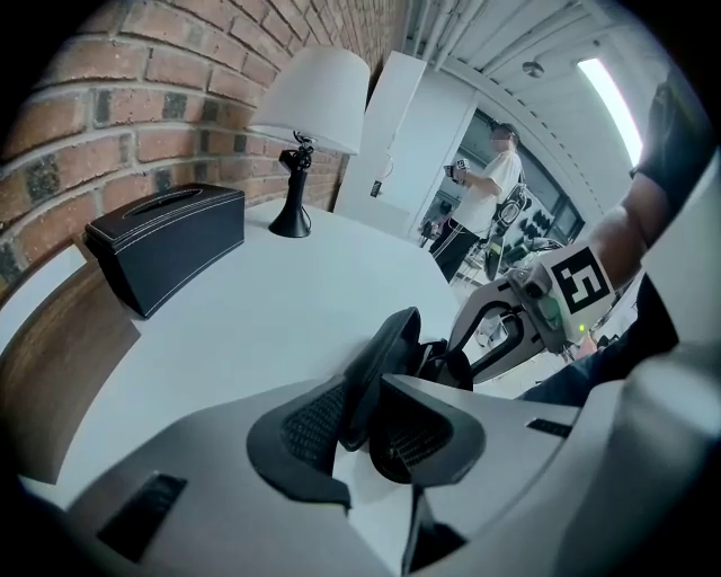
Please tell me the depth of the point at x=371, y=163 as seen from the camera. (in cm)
Approximately 112.7 centimeters.
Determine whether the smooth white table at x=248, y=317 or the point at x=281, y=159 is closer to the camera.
The smooth white table at x=248, y=317 is nearer the lens.
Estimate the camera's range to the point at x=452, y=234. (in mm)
It's roughly 1132 millimeters from the lens.
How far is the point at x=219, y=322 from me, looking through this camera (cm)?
Somewhere near 16.0 centimeters.
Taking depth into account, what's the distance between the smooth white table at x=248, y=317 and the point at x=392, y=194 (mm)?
About 2544 millimeters, straight-line.
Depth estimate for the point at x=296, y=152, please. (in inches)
Roughly 10.5 inches.
